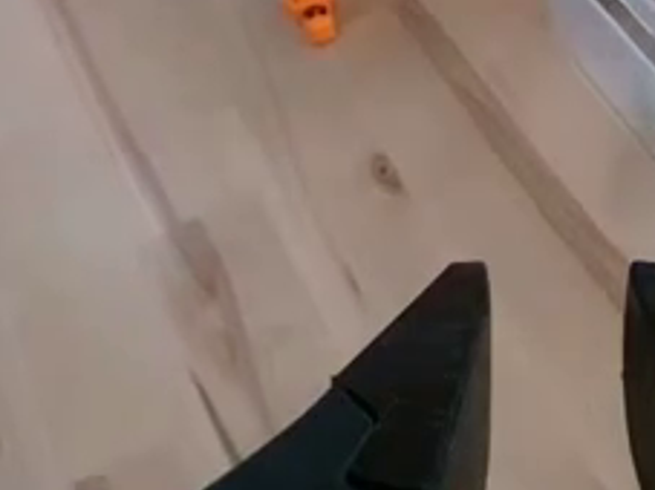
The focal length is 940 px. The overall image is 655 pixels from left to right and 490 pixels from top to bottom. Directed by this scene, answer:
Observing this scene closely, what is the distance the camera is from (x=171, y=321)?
0.31 meters

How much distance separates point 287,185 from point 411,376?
9.93 inches

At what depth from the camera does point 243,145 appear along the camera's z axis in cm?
33.9

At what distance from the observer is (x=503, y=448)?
0.881 ft

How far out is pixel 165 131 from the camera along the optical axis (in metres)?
0.35

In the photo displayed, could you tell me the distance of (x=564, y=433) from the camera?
266 millimetres

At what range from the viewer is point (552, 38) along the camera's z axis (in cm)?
33.0

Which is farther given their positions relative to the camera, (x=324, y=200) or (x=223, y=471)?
(x=324, y=200)

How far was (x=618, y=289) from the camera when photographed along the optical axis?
281 millimetres

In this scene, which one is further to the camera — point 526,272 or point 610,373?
point 526,272

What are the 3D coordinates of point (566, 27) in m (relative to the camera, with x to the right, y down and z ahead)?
(0.083, -0.075, 0.313)

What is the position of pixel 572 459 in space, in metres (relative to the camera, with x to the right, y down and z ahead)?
(0.069, 0.060, 0.262)

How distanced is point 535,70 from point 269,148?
9.8 cm

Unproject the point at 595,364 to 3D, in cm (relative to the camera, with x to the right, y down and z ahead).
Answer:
(7.9, 3.5, 27.2)

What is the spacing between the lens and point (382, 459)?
65 mm

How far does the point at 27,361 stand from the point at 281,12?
0.15 metres

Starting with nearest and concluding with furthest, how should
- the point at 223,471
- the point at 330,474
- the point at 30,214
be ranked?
the point at 330,474 < the point at 223,471 < the point at 30,214

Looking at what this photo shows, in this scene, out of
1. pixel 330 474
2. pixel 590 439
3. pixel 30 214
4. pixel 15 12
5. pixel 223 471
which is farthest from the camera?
pixel 15 12

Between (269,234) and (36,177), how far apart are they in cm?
9.2

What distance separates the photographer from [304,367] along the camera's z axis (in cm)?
29.5

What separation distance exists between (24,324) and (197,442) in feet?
0.25

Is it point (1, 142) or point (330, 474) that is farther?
point (1, 142)

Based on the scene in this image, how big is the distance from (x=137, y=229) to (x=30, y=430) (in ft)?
0.23
